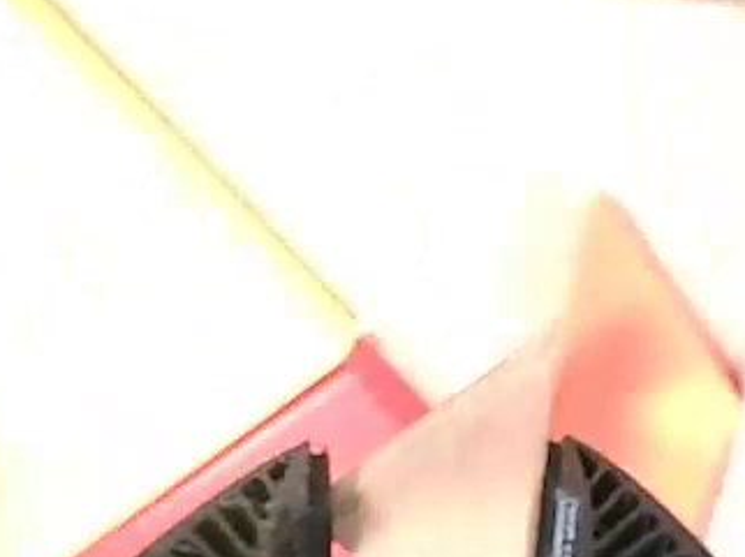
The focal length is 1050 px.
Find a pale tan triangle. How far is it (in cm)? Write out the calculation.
Pixel: (438, 516)
Edges: (337, 496), (535, 520)
Apparent span = sqrt((535 - 337)^2 + (520 - 496)^2) = 199 px
Actual span: about 2.4 cm
Distance = focal length * actual span / apparent span = 1050 * 2.4 / 199 = 12.7 cm
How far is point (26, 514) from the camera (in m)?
0.17
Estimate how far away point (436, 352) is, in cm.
14.8
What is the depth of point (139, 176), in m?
0.14
